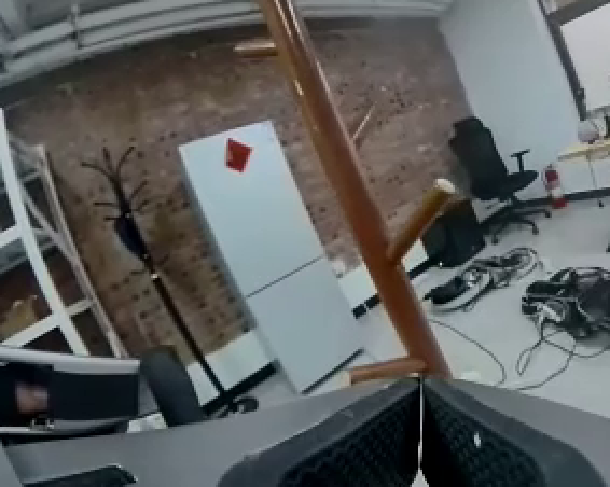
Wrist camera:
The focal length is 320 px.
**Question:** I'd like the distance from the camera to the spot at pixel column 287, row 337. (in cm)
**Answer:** 180

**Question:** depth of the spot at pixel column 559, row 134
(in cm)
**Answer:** 240

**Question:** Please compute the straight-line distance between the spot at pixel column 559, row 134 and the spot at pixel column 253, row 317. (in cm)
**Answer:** 313

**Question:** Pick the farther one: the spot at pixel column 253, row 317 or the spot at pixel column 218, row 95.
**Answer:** spot at pixel column 218, row 95

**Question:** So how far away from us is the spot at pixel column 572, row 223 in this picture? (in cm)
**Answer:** 203

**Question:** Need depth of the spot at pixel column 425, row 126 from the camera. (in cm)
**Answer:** 289

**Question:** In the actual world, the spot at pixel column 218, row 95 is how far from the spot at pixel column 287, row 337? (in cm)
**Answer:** 168

